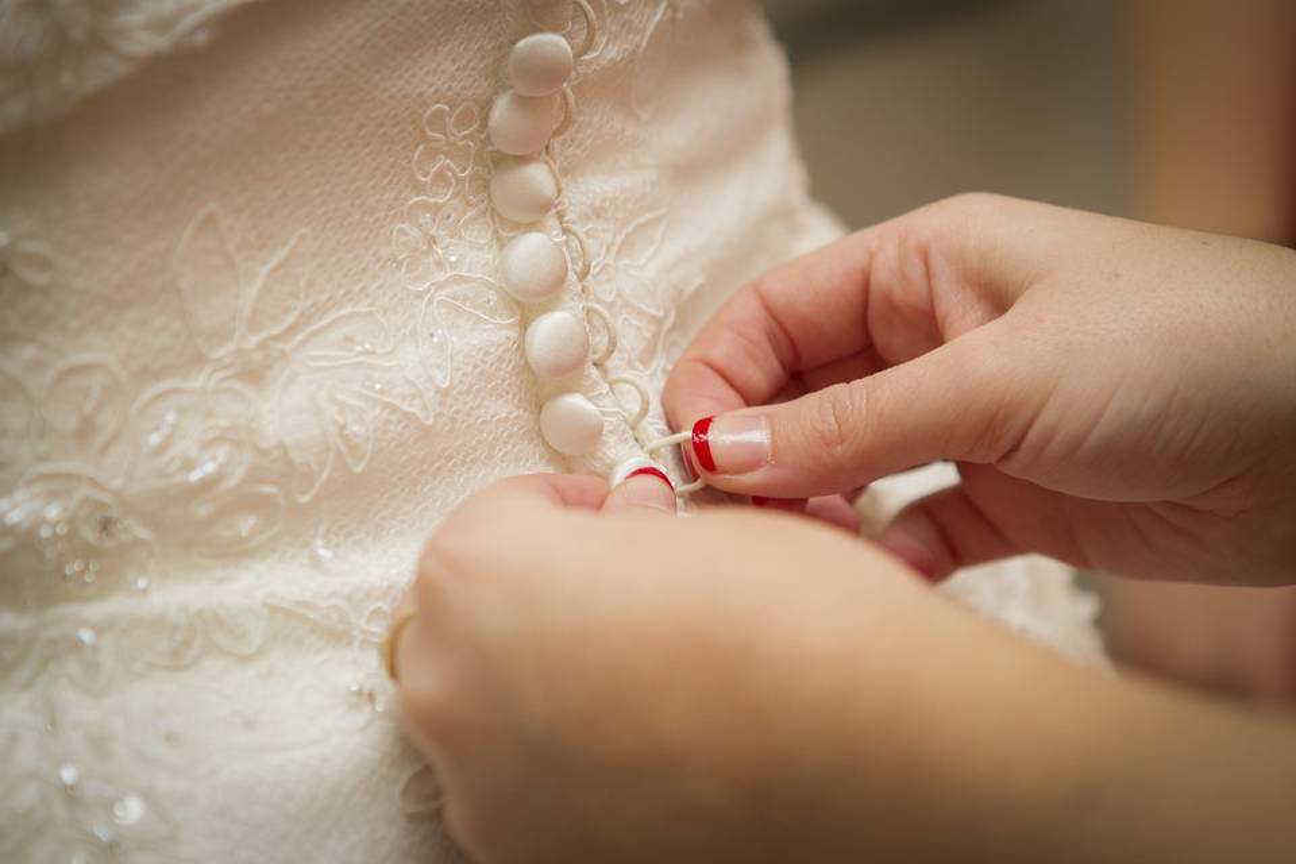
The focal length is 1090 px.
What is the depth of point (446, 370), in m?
0.186
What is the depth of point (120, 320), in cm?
16.7
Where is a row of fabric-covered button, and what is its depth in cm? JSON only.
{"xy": [536, 247], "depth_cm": 19.3}
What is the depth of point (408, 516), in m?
0.186
